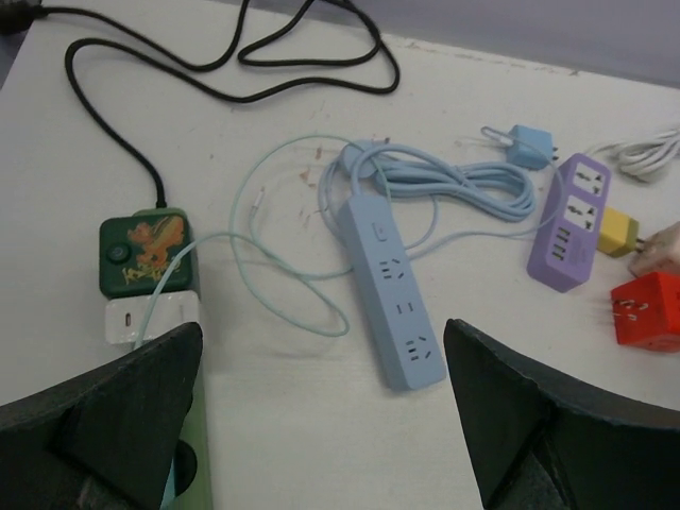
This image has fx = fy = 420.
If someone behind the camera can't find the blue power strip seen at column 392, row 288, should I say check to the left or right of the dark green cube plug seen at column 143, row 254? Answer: right
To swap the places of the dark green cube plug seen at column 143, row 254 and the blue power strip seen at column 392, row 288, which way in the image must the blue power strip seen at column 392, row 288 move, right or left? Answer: left
